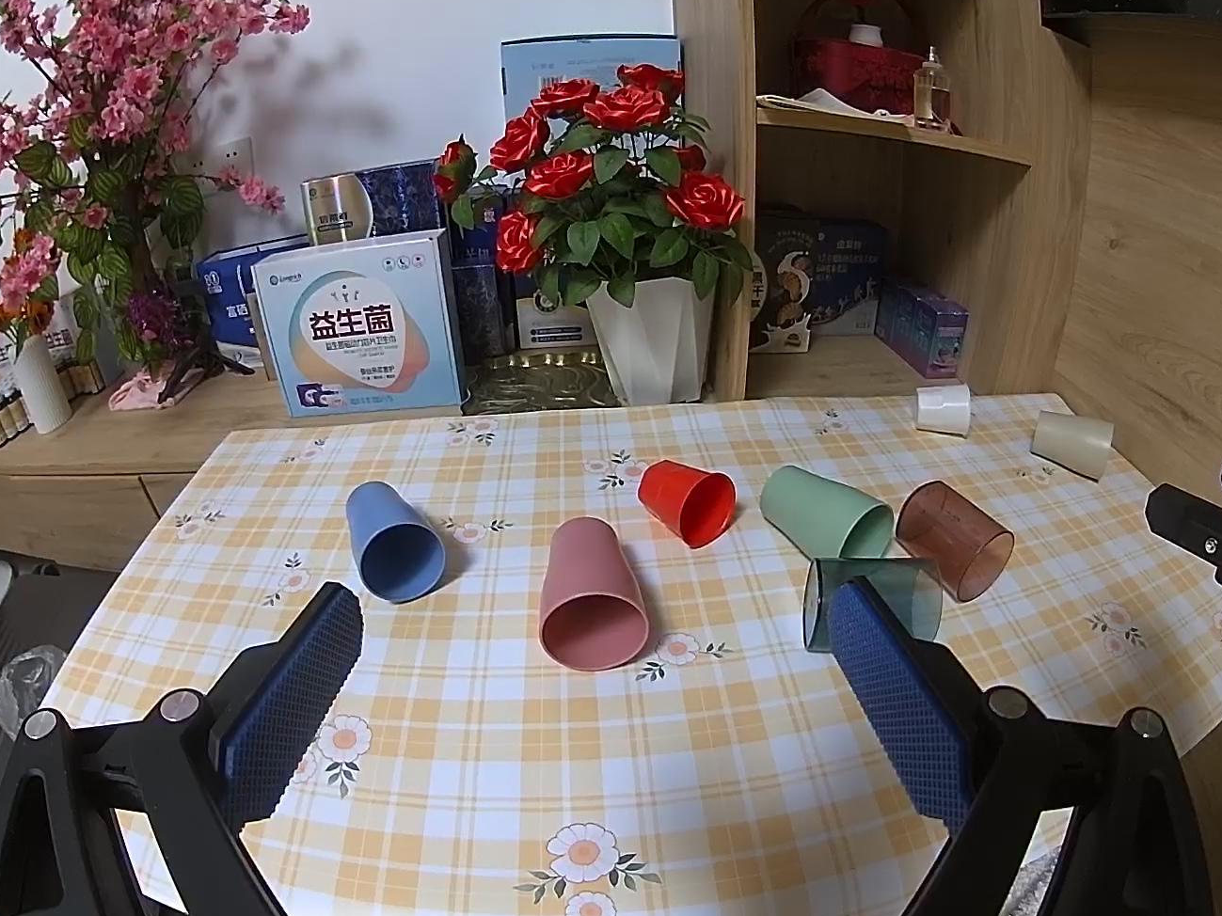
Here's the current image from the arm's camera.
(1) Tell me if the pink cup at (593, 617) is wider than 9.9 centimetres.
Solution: No
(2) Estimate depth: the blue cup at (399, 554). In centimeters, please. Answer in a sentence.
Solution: From the viewpoint of this photo, the blue cup at (399, 554) is 45.9 centimetres away.
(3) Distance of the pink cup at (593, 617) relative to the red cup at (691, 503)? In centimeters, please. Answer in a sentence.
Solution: The 3D distance between the red cup at (691, 503) and the pink cup at (593, 617) comes to 15.1 centimetres.
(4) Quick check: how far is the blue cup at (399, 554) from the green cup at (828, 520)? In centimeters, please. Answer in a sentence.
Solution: distance from the blue cup at (399, 554) to the green cup at (828, 520) is roughly 34.8 centimetres
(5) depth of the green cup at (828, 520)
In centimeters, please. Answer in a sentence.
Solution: The estimated depth of the green cup at (828, 520) from the camera is 41.5 centimetres.
